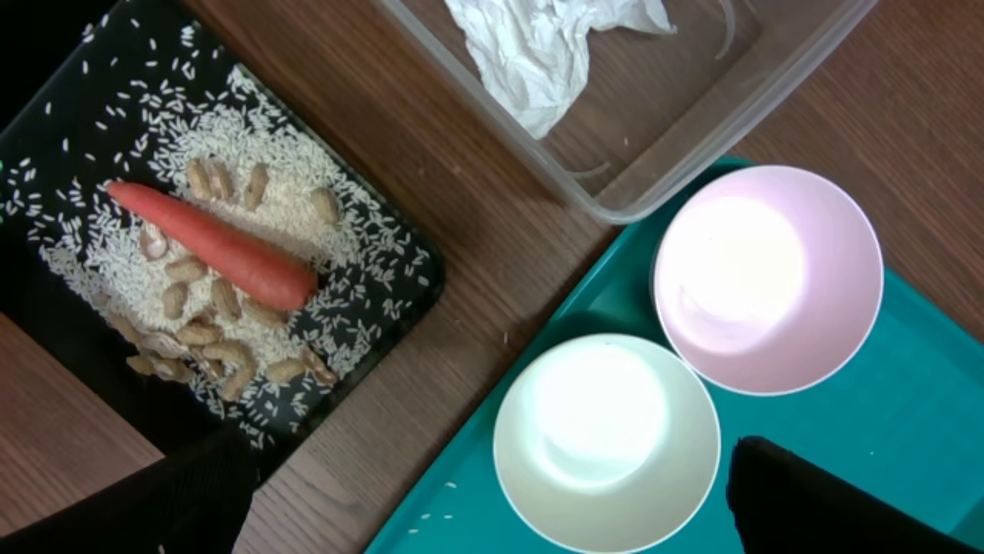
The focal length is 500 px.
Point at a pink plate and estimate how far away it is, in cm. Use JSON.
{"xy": [771, 271], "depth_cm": 29.3}
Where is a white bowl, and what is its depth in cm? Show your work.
Pixel: (606, 443)
Edge pixels: (494, 443), (720, 443)
Apparent size = 720 - 494 = 226 px
Real size ≈ 12.3 cm
Depth = focal length × real size / apparent size = 500 × 12.3 / 226 = 27.2 cm
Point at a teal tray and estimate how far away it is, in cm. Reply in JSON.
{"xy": [886, 423], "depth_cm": 30.7}
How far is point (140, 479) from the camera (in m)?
0.069
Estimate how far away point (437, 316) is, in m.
0.306
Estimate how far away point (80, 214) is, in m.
0.296
